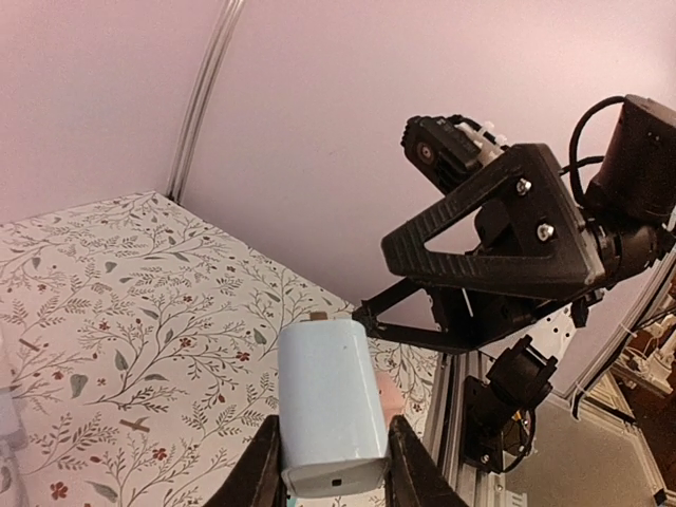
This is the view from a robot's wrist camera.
Prompt: What's the z-distance of the spot at <242, 305> from the camera in millimeters? Return JSON.
Response: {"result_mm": 531}

Prompt: What's the z-distance of the spot at <456, 312> from the camera in millimeters? Return JSON.
Response: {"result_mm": 224}

Prompt: What's the z-distance of the spot at <406, 318> from the camera in millimeters? Return JSON.
Response: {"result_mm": 696}

Prompt: What's the z-distance of the spot at <367, 166> from the camera in millimeters? Return JSON.
Response: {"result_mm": 657}

